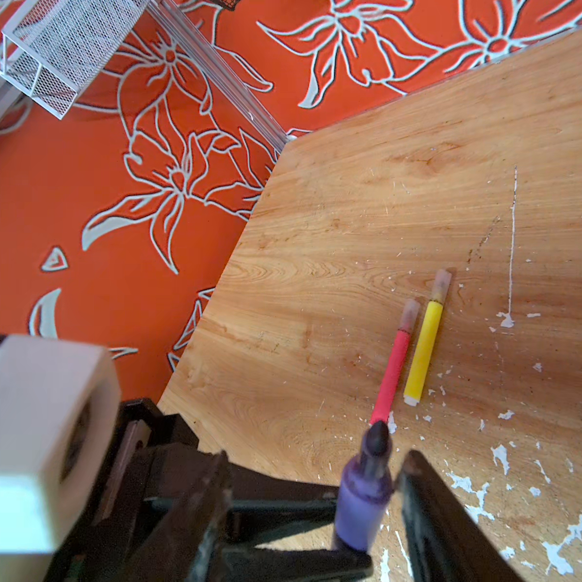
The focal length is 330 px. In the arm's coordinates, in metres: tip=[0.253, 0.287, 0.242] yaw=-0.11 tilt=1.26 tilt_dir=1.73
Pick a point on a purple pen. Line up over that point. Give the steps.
Purple pen: pixel (362, 503)
Spot straight below the gripper: (341, 475)
Error right in the image ≈ 0.005 m
Error up in the image ≈ -0.008 m
Image right, in the arm's axes = (cos(yaw), sin(yaw)) = (cos(-0.11), sin(-0.11)) = (0.994, -0.110)
Image up, in the arm's axes = (-sin(yaw), cos(yaw)) = (0.110, 0.994)
Move = error right × image right + error up × image up = 0.005 × (0.994, -0.110) + (-0.008) × (0.110, 0.994) = (0.004, -0.009) m
Goal = tip + move = (0.253, 0.287) + (0.004, -0.009) = (0.257, 0.278) m
Length of the move = √(0.004² + (-0.009)²) = 0.010 m
Lined up before moving (within 0.02 m)? 0.010 < 0.02, so yes
